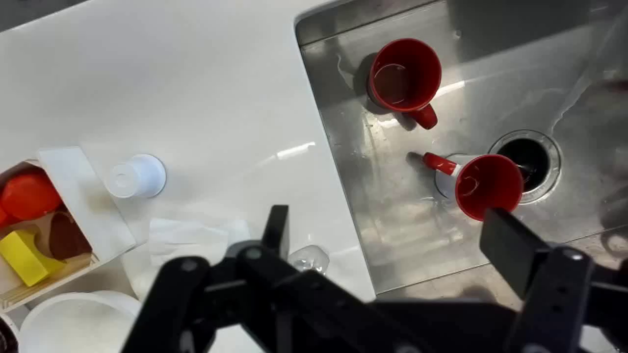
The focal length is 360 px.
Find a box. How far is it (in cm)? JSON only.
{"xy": [64, 163], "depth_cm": 38.2}
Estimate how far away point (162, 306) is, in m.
0.090
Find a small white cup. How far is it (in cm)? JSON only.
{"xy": [136, 178], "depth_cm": 36.9}
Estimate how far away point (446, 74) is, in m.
1.083
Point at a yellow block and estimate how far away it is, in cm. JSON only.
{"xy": [33, 266], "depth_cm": 40.6}
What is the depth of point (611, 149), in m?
1.093
